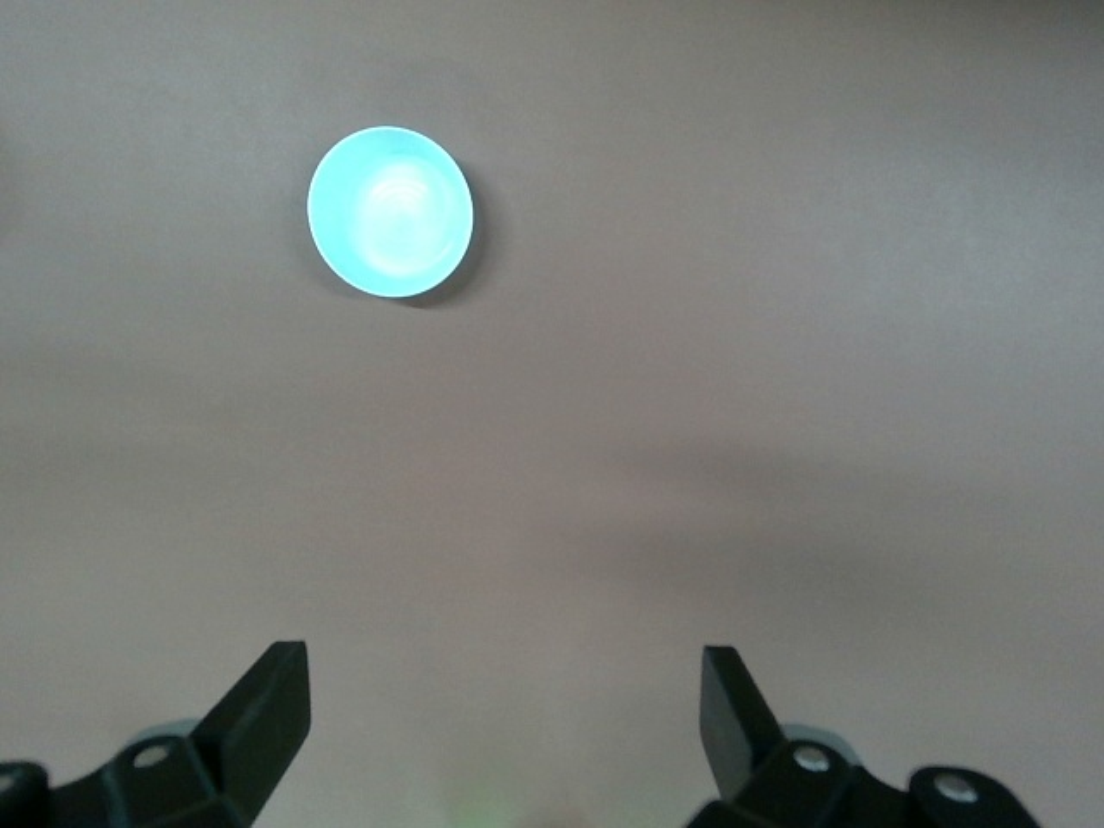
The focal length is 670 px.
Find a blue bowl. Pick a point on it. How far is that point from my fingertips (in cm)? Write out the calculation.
Where the fingertips would meet: pixel (512, 659), depth ≈ 16.4 cm
Blue bowl: pixel (388, 199), depth ≈ 52.0 cm
Ahead = object depth - fingertip depth = 52.0 - 16.4 = 35.6 cm
Right of the fingertips ≈ -12.0 cm
Down from the fingertips ≈ -23.0 cm
Total distance = √(ahead² + right² + down²) = √(35.6² + (-12.0)² + (-23.0)²) = 44.0 cm
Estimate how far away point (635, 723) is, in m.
0.61
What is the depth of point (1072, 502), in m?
0.58
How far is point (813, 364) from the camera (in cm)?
55.2
